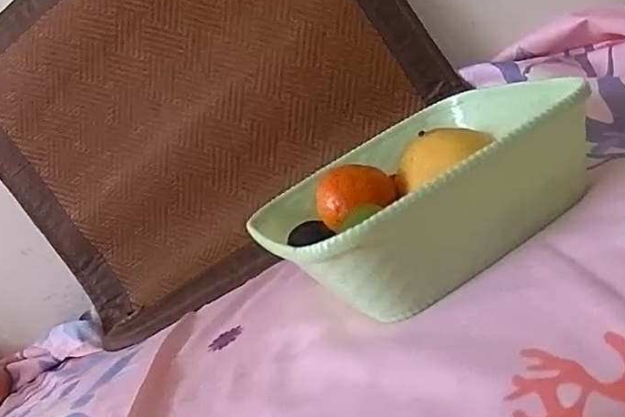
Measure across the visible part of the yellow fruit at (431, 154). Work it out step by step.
True span ≈ 4.3 cm
Edges: (398, 176), (470, 129)
Apparent span = sqrt((470 - 398)^2 + (176 - 129)^2) = 86 px
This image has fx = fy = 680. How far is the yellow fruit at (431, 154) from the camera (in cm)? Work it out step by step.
Depth = focal length * true span / apparent span = 680 * 4.3 / 86 = 34.0 cm
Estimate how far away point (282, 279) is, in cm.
47.2
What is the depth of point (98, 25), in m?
0.526
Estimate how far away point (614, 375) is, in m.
0.212
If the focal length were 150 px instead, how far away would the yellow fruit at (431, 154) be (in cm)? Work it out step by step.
Depth = focal length * true span / apparent span = 150 * 4.3 / 86 = 7.5 cm
